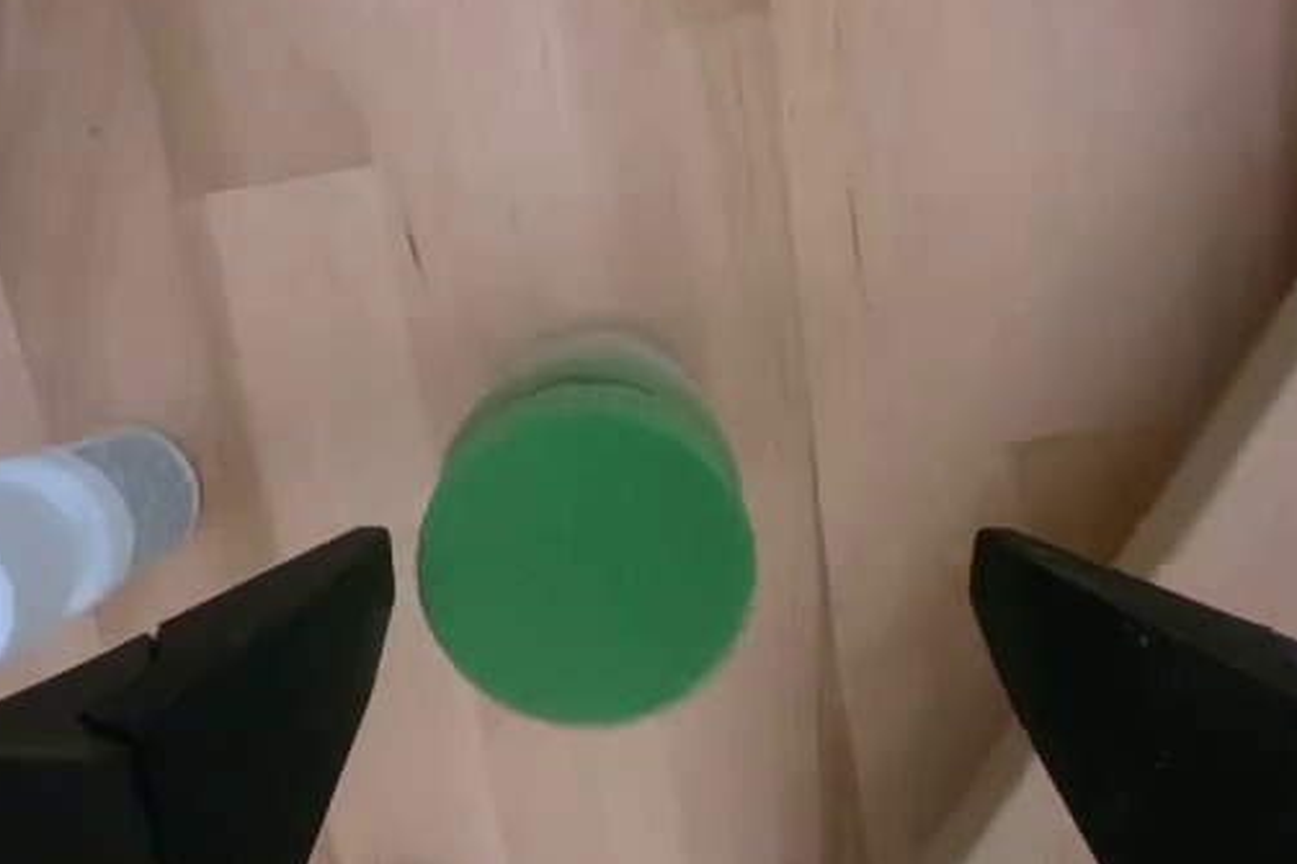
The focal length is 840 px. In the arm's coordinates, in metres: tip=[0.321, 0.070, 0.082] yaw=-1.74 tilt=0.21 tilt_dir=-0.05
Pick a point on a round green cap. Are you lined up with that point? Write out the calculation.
Round green cap: at (586, 548)
Spot straight below the gripper: (694, 557)
Error right in the image: about -0.014 m
Error up in the image: about 0.004 m
Image right, in the arm's axes = (cos(yaw), sin(yaw)) = (cos(-1.74), sin(-1.74)) = (-0.168, -0.986)
Image up, in the arm's axes = (-sin(yaw), cos(yaw)) = (0.986, -0.168)
Move = error right * image right + error up * image up = -0.014 * (-0.168, -0.986) + 0.004 * (0.986, -0.168) = (0.006, 0.013) m
Goal = tip + move = (0.321, 0.070) + (0.006, 0.013) = (0.327, 0.083) m
Length of the move = sqrt(0.006^2 + 0.013^2) = 0.014 m
Lined up (within 0.02 m)? 0.014 < 0.02, so yes
